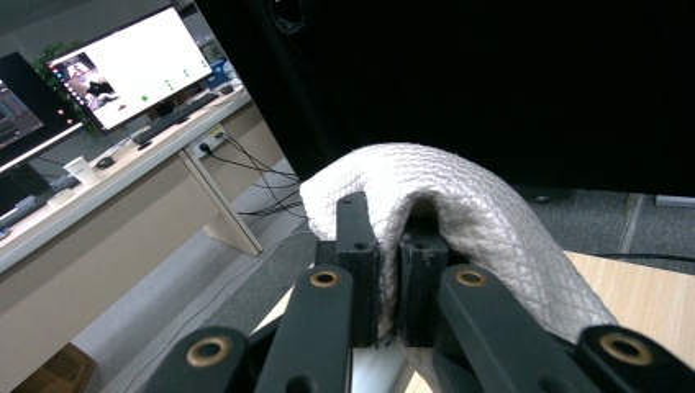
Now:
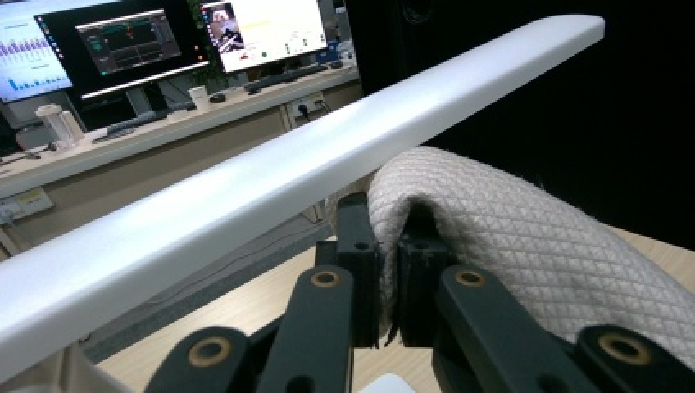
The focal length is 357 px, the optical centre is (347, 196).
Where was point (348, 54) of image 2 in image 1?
[236, 75]
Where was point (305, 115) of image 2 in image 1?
[209, 153]
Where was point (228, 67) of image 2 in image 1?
[108, 124]
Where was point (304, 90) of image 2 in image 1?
[199, 128]
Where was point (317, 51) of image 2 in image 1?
[203, 78]
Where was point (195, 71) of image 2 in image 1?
[69, 137]
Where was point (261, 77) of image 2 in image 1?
[150, 122]
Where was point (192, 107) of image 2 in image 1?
[76, 182]
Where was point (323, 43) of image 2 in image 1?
[207, 68]
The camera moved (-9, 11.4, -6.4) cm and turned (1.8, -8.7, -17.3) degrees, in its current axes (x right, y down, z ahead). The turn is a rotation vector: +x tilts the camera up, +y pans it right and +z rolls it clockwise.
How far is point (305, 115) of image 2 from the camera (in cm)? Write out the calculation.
Same point in image 1: (209, 153)
Lens distortion: small
With the camera's turn undone = (209, 153) rotated by (-1.8, 8.7, 17.3) degrees = (284, 136)
Disparity in x = 284 − 305 = -21 px
Pixels from centre = 284 − 347 = -63 px
Depth = (focal length × move right − pixels from centre × move ahead) ÷ disparity = (357 × (-9) − (-63) × (-6.4)) ÷ (-21) = (-3213 − 403.2) ÷ (-21) = -3616.2 ÷ (-21) = 172.2 cm
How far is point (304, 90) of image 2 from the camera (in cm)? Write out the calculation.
Same point in image 1: (199, 128)
Lens distortion: small
With the camera's turn undone = (199, 128) rotated by (-1.8, 8.7, 17.3) degrees = (283, 111)
Disparity in x = 283 − 304 = -21 px
Pixels from centre = 283 − 347 = -64 px
Depth = (focal length × move right − pixels from centre × move ahead) ÷ disparity = (357 × (-9) − (-64) × (-6.4)) ÷ (-21) = (-3213 − 409.6) ÷ (-21) = -3622.6 ÷ (-21) = 172.5 cm
